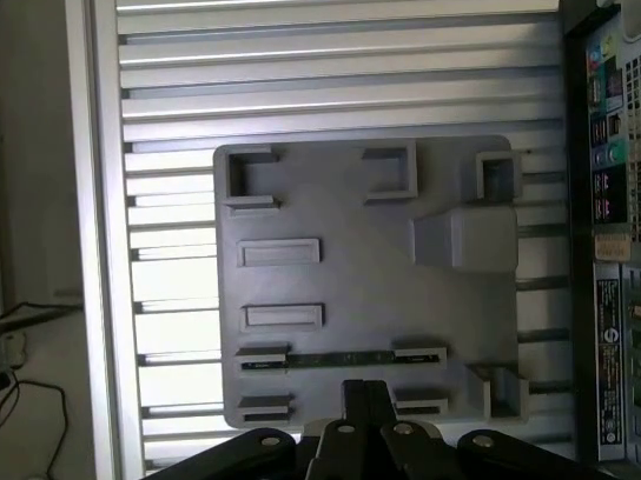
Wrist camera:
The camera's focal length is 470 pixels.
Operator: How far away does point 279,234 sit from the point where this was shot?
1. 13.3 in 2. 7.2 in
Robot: 1
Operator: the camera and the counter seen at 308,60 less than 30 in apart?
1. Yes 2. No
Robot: 1
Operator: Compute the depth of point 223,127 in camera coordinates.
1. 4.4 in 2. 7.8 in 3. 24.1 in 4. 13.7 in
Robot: 4
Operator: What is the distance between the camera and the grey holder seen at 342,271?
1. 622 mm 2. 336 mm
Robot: 2
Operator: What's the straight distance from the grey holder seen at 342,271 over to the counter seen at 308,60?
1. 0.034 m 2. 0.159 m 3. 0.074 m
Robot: 2
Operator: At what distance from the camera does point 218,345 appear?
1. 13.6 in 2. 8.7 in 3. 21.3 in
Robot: 1
